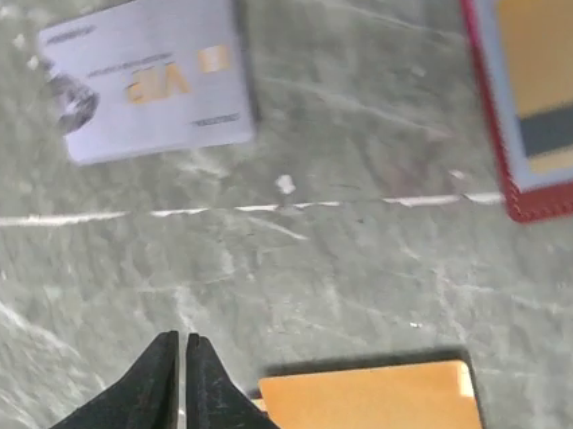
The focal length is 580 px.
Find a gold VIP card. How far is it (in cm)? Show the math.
Position in the image: (143, 59)
Endpoints: (134, 2), (157, 151)
Span in the image = sqrt((157 - 134)^2 + (151 - 2)^2) = 151 px
True span: about 5.5 cm
Distance = focal length * true span / span in the image = 580 * 5.5 / 151 = 21.1 cm
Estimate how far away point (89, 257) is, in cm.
27.6
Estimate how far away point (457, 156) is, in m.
0.194
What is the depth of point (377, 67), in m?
0.195
